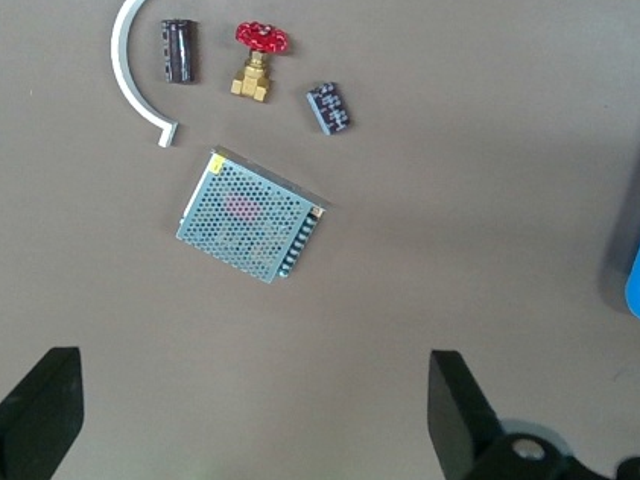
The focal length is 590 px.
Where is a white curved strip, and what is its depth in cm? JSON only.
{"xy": [123, 23], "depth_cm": 58.7}
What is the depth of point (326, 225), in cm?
63.1
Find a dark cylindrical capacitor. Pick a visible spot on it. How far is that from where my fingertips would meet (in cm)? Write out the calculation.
Where the fingertips would meet: at (255, 382), depth ≈ 16.4 cm
Dark cylindrical capacitor: at (177, 31), depth ≈ 57.6 cm
Forward = object depth - fingertip depth = 57.6 - 16.4 = 41.2 cm
Right of the fingertips ≈ -10.2 cm
Down from the fingertips ≈ -18.8 cm
Straight-line distance = √(forward² + right² + down²) = √(41.2² + (-10.2)² + (-18.8)²) = 46.4 cm
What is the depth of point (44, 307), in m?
0.67
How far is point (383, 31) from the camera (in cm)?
58.7
